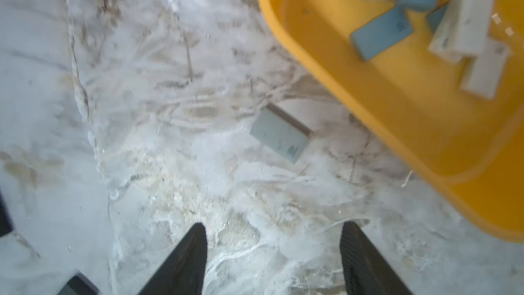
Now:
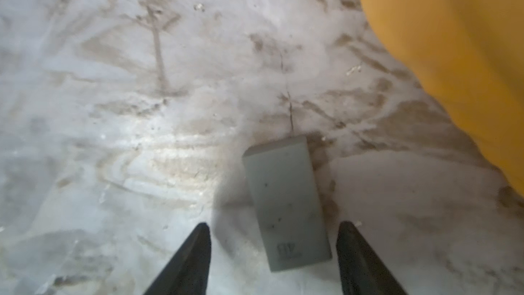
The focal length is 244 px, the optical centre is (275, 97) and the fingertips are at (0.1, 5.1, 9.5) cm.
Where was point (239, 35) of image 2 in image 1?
[226, 48]
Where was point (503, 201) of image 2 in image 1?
[351, 120]
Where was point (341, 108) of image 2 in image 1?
[274, 79]
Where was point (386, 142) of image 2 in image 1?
[296, 94]
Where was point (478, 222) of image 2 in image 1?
[341, 131]
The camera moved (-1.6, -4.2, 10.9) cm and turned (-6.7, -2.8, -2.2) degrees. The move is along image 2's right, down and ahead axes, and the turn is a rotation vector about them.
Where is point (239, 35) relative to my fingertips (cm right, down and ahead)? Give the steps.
Same point in image 1: (226, 48)
Lens distortion: small, but non-square pixels can throw off triangulation
Depth by eye ~ 9.4 cm
Right of the camera ~ -1.4 cm
Down from the camera ~ -2.2 cm
Offset = (right, down, depth) - fingertips = (-1.4, -2.2, 9.4) - (0.1, 5.1, 9.5) = (-1.5, -7.3, -0.1) cm
If I closed now, would that point be between the fingertips? no
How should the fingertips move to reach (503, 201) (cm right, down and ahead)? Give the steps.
Same point in image 1: (351, 120)
Lens distortion: small
Without the rotation = (351, 120) rotated by (6.7, 2.8, 2.2) degrees = (363, 95)
Disparity in x = 363 - 503 = -140 px
Pixels from centre = 363 - 275 = 88 px
Depth = (focal length * move right - pixels from centre * move ahead) / disparity = (244 * (-1.6) - 88 * 10.9) / (-140) = (-390.4 - 959.2) / (-140) = -1349.6 / (-140) = 9.6 cm
Right of the camera ~ 9.0 cm
Down from the camera ~ 3.8 cm
Offset = (right, down, depth) - fingertips = (9.0, 3.8, 9.6) - (0.1, 5.1, 9.5) = (8.9, -1.3, 0.1) cm
If I closed now, would that point be between the fingertips? no
